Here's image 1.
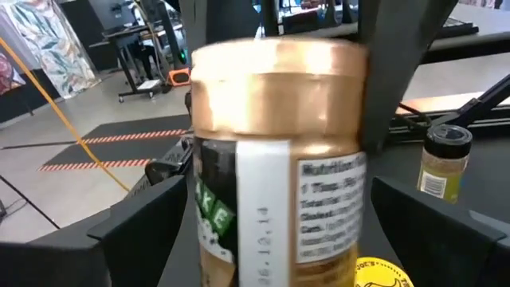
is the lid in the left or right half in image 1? right
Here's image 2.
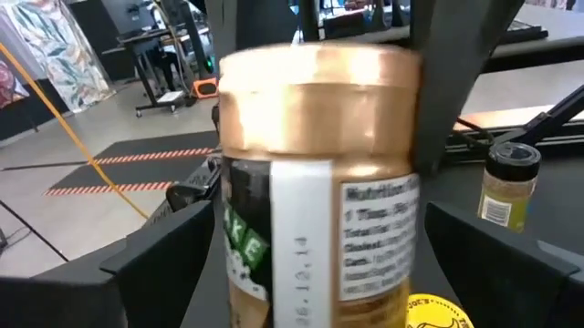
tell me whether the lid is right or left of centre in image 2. right
